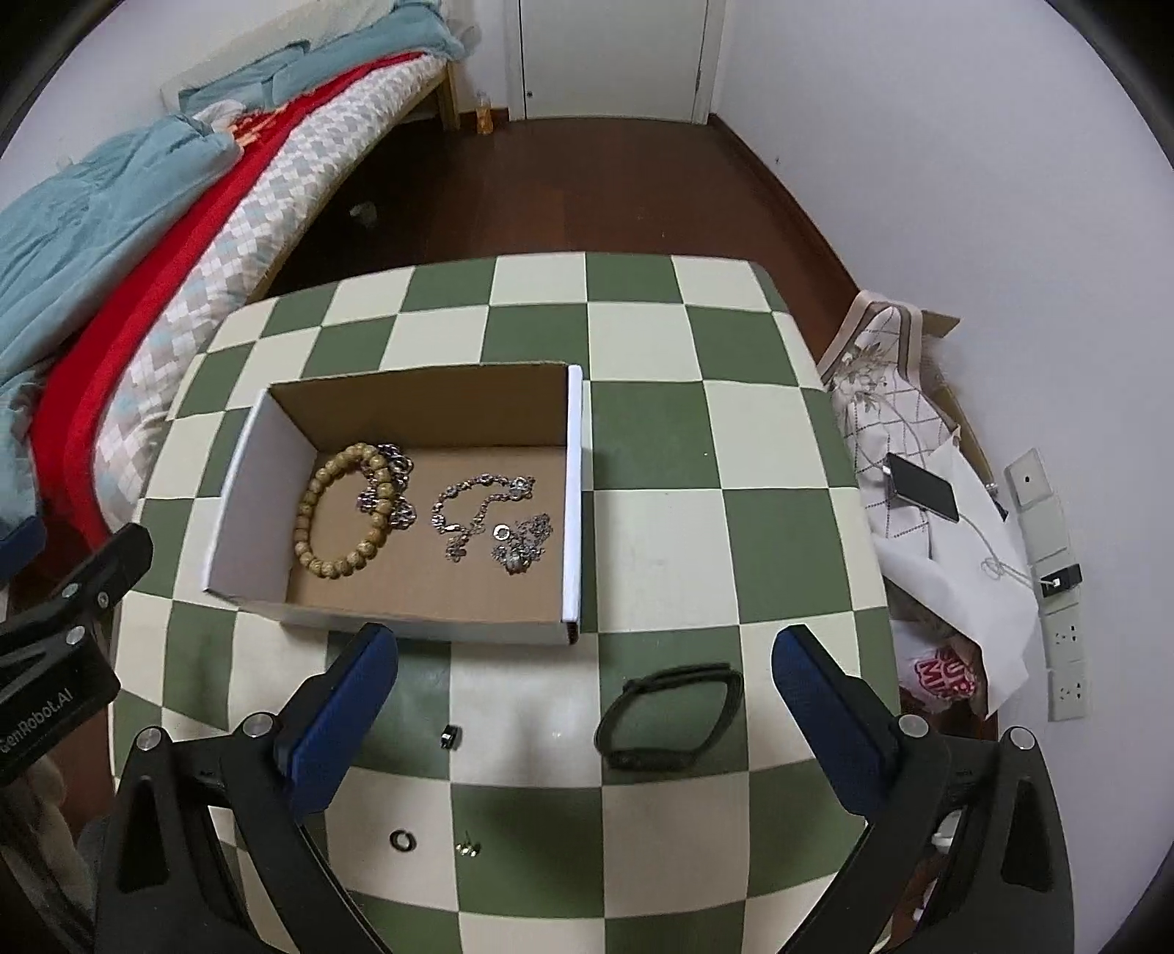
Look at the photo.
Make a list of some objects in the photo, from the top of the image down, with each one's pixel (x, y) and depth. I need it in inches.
1. cardboard box: [456, 423]; 9.7 in
2. black smartphone: [914, 484]; 20.9 in
3. silver chain bracelet: [519, 488]; 10.0 in
4. wooden bead bracelet: [387, 503]; 9.4 in
5. silver chain bracelet: [403, 515]; 9.7 in
6. silver chain bracelet: [518, 547]; 9.5 in
7. black bracelet: [633, 759]; 7.8 in
8. black ring: [401, 839]; 6.8 in

